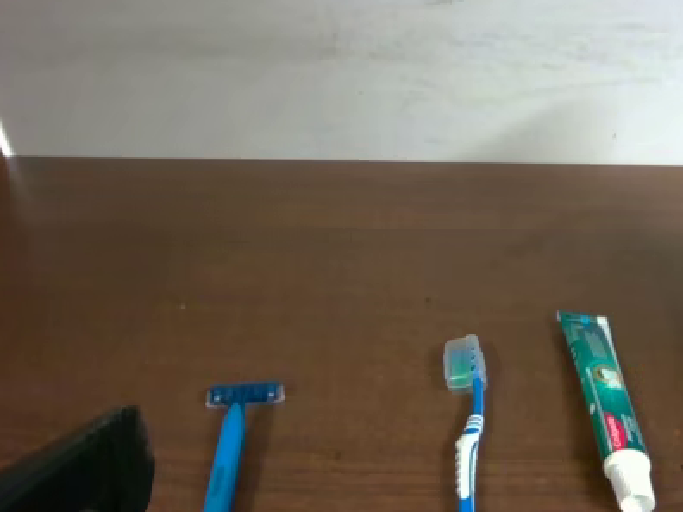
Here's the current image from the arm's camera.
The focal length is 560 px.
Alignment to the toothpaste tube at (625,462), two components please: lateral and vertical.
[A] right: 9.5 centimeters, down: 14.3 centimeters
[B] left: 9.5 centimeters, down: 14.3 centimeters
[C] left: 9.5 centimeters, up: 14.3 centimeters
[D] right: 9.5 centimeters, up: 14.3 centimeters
A
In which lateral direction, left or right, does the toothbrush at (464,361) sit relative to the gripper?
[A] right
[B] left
A
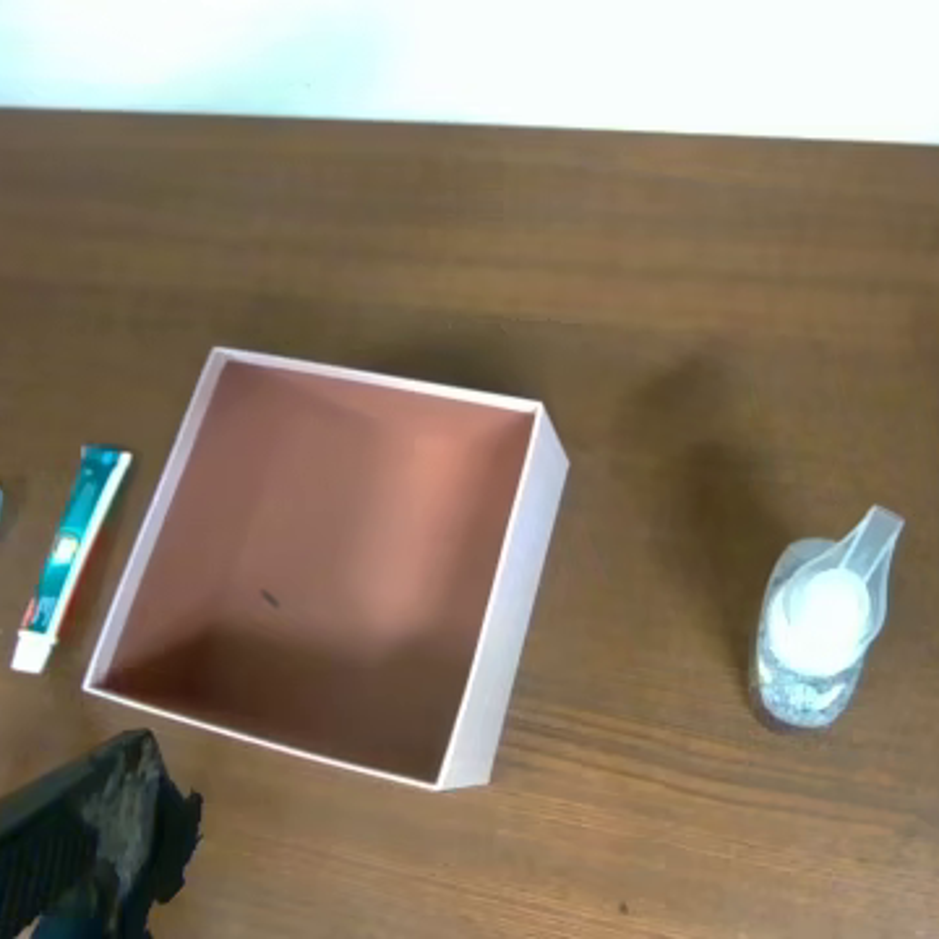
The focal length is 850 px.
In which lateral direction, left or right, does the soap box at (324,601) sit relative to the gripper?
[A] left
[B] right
A
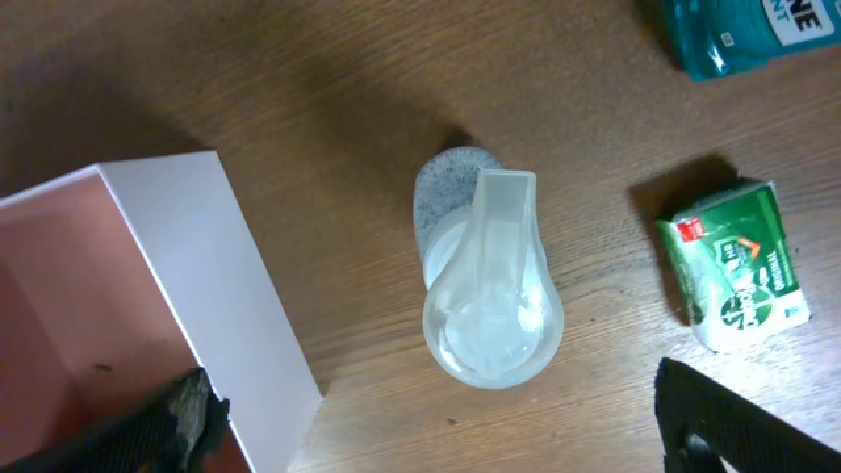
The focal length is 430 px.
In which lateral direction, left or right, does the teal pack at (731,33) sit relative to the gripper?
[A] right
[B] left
A
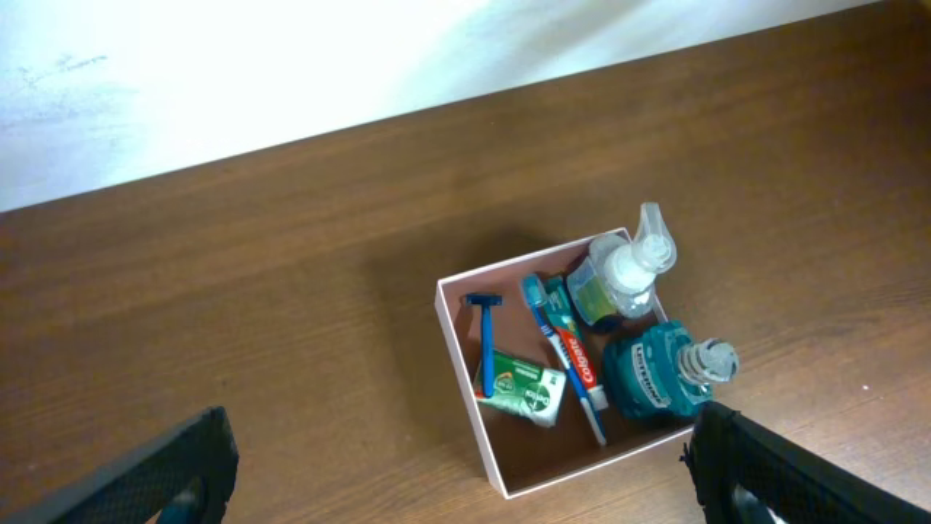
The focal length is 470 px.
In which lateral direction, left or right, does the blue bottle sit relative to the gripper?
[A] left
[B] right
B
